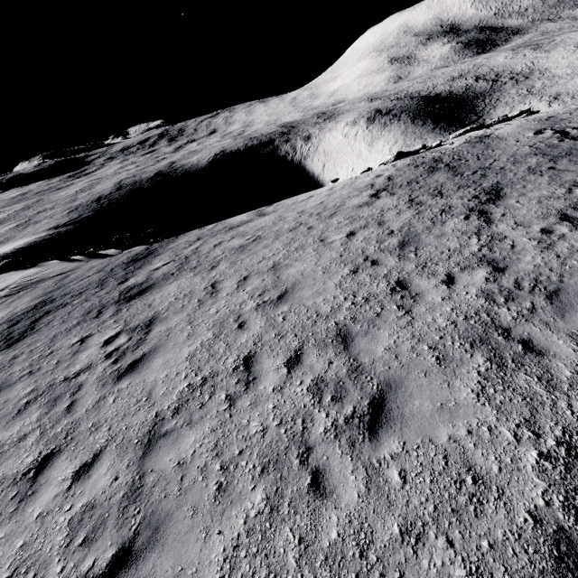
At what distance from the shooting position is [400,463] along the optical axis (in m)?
3.91

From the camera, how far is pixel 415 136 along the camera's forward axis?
66875mm

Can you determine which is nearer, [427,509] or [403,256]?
[427,509]

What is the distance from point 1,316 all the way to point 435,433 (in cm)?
1608

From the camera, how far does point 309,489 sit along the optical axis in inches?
154

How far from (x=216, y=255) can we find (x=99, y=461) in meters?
7.96

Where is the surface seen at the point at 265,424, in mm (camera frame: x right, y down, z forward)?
(-390, 2288, 4898)

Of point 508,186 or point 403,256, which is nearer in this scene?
point 403,256

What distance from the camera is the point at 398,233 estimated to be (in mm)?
9352

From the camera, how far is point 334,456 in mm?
4195

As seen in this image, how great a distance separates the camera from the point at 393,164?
59.0 feet

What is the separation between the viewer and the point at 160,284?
35.2 ft

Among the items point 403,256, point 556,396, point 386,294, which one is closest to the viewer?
point 556,396

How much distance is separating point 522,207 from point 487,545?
9.18 m

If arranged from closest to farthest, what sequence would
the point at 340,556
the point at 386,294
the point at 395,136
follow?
the point at 340,556 → the point at 386,294 → the point at 395,136

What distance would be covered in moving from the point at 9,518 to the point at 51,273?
52.6 ft

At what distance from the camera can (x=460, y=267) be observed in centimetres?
710

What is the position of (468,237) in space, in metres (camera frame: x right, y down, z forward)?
(5.03, -1.43, 8.11)

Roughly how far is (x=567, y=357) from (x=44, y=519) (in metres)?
8.56

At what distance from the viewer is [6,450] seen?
230 inches

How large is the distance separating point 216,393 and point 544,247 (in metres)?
8.24

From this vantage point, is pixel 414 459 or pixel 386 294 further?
pixel 386 294

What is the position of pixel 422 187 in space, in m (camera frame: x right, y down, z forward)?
(5.66, -4.32, 12.28)
